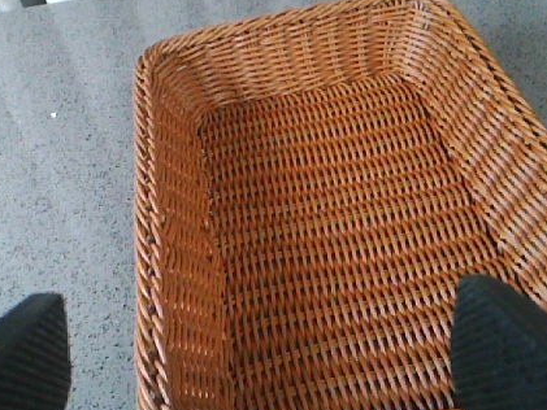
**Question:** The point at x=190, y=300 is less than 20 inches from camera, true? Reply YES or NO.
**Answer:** YES.

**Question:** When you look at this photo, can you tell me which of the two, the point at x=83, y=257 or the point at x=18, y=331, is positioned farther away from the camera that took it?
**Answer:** point at x=83, y=257

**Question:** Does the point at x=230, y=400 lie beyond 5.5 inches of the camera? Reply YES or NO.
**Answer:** YES.

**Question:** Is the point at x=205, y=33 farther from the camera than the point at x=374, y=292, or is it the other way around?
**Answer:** point at x=205, y=33

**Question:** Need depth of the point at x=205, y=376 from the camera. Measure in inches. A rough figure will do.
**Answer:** 13

